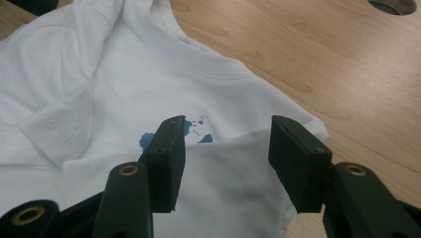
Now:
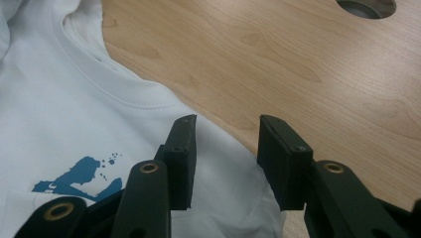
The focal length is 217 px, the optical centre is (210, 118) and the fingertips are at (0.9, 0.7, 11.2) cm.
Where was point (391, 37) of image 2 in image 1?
[413, 29]
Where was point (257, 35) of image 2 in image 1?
[305, 23]
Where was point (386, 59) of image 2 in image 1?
[411, 46]
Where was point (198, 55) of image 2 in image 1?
[259, 36]
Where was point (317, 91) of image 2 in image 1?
[356, 67]
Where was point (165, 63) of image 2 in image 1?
[234, 41]
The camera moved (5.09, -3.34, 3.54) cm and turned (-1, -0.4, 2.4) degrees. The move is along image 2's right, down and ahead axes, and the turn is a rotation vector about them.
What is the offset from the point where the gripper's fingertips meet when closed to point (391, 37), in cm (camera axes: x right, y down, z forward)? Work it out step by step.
Same point in image 1: (413, 29)
Lens distortion: small
Corrected for the turn = (413, 29) rotated by (1, 0.4, -2.4) degrees = (413, 15)
Parallax in x = 413 - 391 = 22 px
Pixels from centre = 413 - 210 = 203 px
Depth = (focal length * move right - pixels from centre * move ahead) / parallax = (217 * 5.09 - 203 * 3.54) / 22 = (1104.53 - 718.62) / 22 = 385.91 / 22 = 17.5 cm
Right of the camera ≈ 14.9 cm
Down from the camera ≈ -6.7 cm
From the fingertips = (right, down, depth) - fingertips = (14.9, -6.7, 17.5) - (0.9, 0.7, 11.2) = (14.0, -7.4, 6.3) cm
Between the fingers? no
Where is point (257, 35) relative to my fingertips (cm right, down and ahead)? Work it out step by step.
Same point in image 1: (305, 23)
Lens distortion: small
Corrected for the turn = (305, 23) rotated by (1, 0.4, -2.4) degrees = (303, 14)
Parallax in x = 303 - 257 = 46 px
Pixels from centre = 303 - 210 = 93 px
Depth = (focal length * move right - pixels from centre * move ahead) / parallax = (217 * 5.09 - 93 * 3.54) / 46 = (1104.53 - 329.22) / 46 = 775.31 / 46 = 16.9 cm
Right of the camera = (x - centre x) * depth / focal length = (257 - 210) * 16.9 / 217 = 3.7 cm
Down from the camera = (y - centre y) * depth / focal length = (35 - 118) * 16.9 / 217 = -6.5 cm
From the fingertips = (right, down, depth) - fingertips = (3.7, -6.5, 16.9) - (0.9, 0.7, 11.2) = (2.8, -7.2, 5.7) cm
Between the fingers? no
